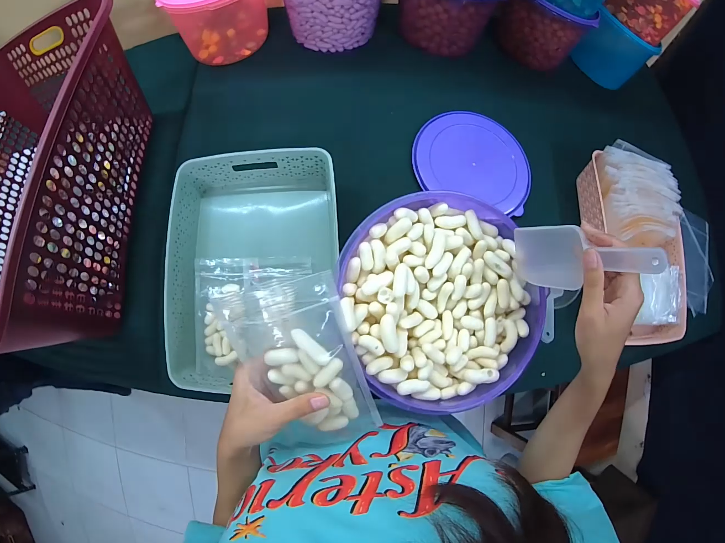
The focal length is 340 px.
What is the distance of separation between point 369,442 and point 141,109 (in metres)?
0.635

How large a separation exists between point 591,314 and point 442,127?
0.400 metres

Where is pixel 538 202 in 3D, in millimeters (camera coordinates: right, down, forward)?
(300, -112, 514)

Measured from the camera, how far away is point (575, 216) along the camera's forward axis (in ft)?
1.641

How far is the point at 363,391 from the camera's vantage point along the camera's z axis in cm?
28.0

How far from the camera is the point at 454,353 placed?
1.008ft

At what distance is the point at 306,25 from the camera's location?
1.569 ft

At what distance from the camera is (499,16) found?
470 mm

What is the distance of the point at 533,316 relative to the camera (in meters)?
0.314

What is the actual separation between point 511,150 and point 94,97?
2.135 ft

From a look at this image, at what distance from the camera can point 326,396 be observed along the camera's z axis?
253mm

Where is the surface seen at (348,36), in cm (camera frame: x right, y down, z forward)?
(-2.0, -42.5, 50.9)

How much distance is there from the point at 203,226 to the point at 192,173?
8.3cm

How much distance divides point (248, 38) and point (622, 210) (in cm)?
74.8

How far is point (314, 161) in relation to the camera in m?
0.457

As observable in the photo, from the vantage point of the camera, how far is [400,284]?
0.990 feet

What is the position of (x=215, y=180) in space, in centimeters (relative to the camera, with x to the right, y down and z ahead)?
(-22.5, -13.8, 47.3)

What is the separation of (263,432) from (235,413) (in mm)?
30
